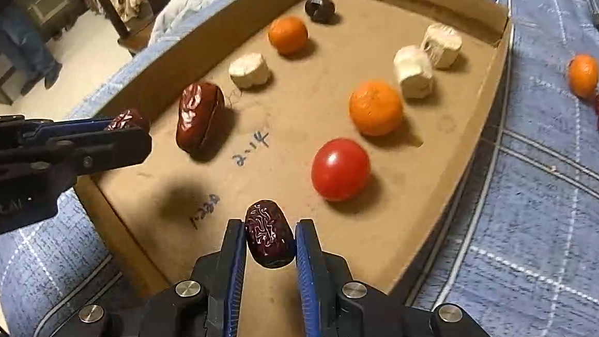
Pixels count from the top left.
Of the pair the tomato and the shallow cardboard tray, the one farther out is the shallow cardboard tray.
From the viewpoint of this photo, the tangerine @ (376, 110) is 16.3 cm away.
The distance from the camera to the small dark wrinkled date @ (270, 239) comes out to 11.6 cm.
